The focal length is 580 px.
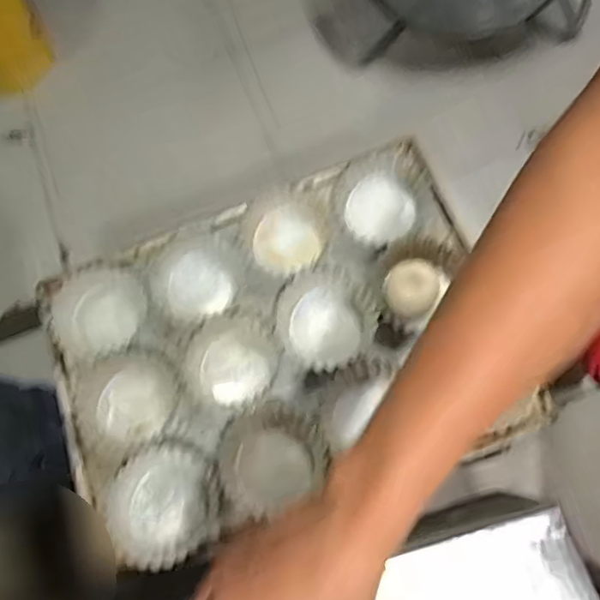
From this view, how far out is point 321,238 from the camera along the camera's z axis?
62.6 centimetres

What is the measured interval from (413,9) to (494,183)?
56.0 cm

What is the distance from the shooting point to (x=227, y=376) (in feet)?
1.935

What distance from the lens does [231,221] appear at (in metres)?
0.643

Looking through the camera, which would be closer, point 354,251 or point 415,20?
point 354,251

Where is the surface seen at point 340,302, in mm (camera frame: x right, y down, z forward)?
(42, 2, 598)

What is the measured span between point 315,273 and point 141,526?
0.296 meters

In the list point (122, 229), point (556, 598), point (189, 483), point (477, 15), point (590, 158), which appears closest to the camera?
point (590, 158)

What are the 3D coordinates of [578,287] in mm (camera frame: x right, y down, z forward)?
(140, -6, 291)

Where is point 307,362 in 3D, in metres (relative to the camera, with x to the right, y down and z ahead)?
(0.007, 0.064, 0.596)

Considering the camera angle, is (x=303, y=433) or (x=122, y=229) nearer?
(x=303, y=433)

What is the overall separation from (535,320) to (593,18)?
1.497 meters

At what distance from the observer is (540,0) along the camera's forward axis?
1.372 m

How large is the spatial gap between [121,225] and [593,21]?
4.918 ft

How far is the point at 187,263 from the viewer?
61.5cm

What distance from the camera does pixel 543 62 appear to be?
142.7 cm

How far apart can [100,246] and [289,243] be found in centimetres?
145.2

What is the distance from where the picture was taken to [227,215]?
644mm

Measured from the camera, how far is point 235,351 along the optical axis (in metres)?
0.594

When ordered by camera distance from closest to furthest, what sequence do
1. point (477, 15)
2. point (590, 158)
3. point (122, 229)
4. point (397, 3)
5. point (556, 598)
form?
point (590, 158) < point (556, 598) < point (477, 15) < point (397, 3) < point (122, 229)

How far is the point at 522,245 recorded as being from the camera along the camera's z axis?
11.89 inches

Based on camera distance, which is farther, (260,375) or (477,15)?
(477,15)

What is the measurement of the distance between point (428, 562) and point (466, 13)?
4.171ft
